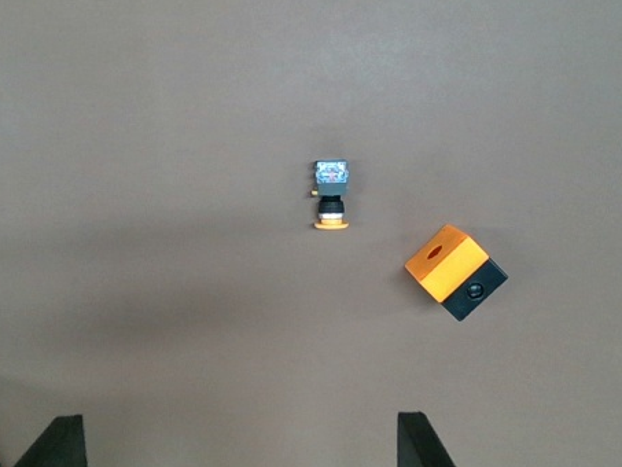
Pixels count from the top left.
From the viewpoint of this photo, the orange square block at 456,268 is 56.5 cm away.
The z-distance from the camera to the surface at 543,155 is 62.2 cm.
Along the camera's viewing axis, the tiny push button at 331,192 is 59.1 cm out.
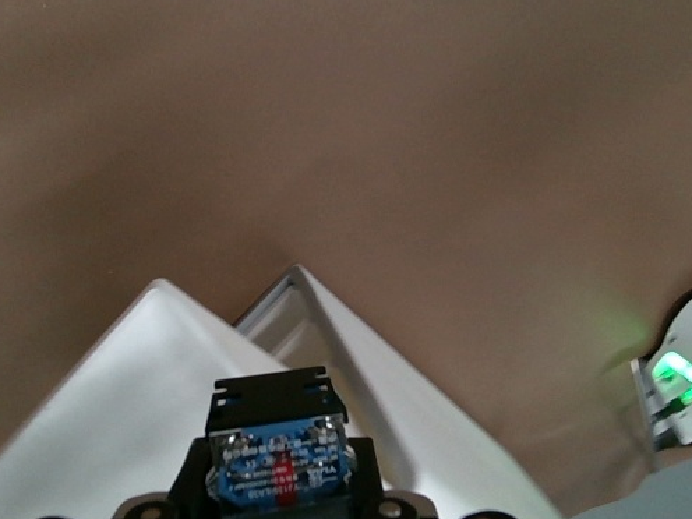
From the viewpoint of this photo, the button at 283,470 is 13.1 cm away.
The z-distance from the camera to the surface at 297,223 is 46.9 cm.
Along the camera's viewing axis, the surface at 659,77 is 51.4 cm out.
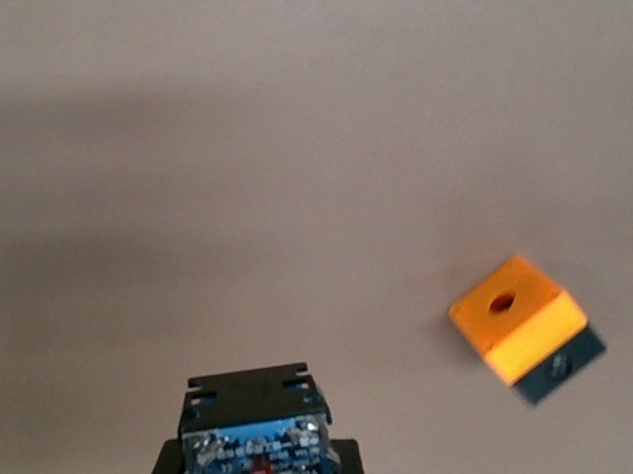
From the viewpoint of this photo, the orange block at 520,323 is 40.1 cm away.
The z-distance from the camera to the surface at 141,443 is 47.3 cm.
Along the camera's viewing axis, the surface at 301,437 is 13.2 cm out.
